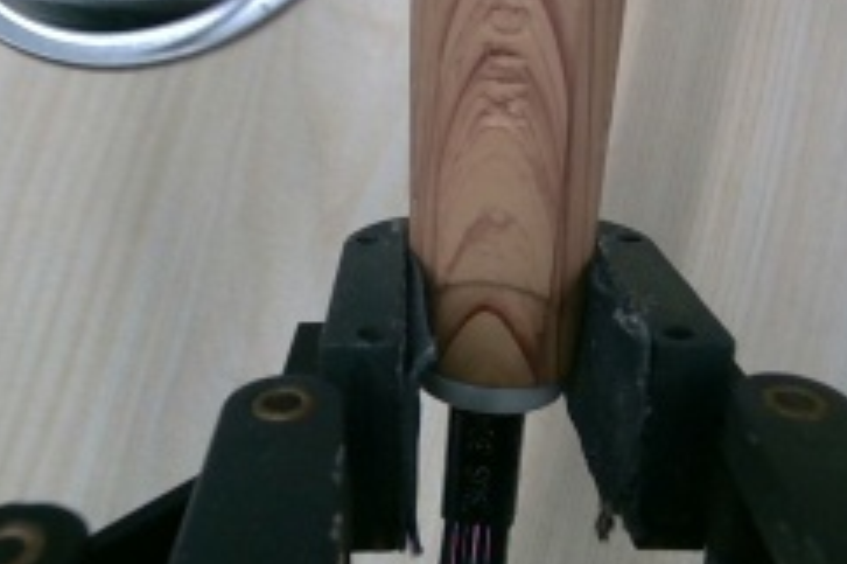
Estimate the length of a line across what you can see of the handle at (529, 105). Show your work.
True size ~ 2.3 cm
Opposite edges: (412, 99), (612, 110)
Apparent size = sqrt((612 - 412)**2 + (110 - 99)**2) = 200 px
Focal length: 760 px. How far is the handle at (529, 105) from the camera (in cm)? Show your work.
Distance = focal length * true size / apparent size = 760 * 2.3 / 200 = 8.7 cm
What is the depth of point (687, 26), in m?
0.203
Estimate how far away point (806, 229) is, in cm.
18.9
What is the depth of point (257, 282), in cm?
20.4
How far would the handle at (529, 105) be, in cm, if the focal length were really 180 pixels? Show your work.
Distance = focal length * true size / apparent size = 180 * 2.3 / 200 = 2.1 cm
